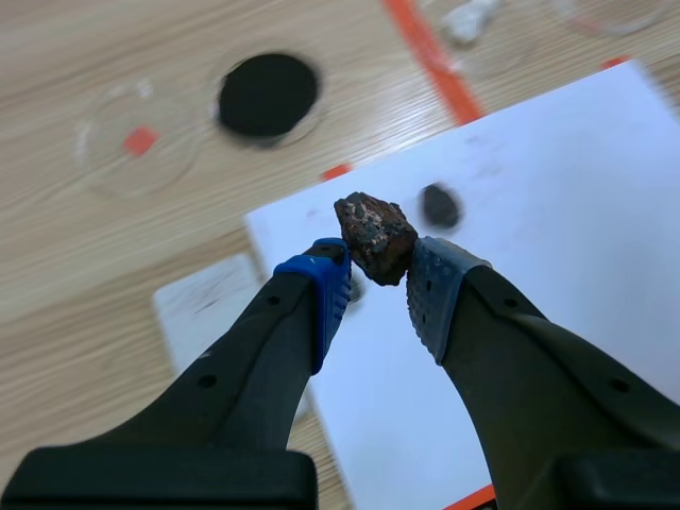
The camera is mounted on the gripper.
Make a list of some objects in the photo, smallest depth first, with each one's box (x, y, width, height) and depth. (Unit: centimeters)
white paper sheet: [153, 253, 156, 166], 24.1 cm
small black stone: [421, 184, 40, 44], 24.8 cm
white paper sheet: [248, 63, 432, 447], 26.3 cm
clear petri dish: [75, 79, 125, 118], 29.3 cm
petri dish with black powder: [210, 41, 115, 108], 29.3 cm
small black stone: [218, 53, 102, 86], 29.3 cm
clear petri dish: [418, 0, 118, 78], 30.4 cm

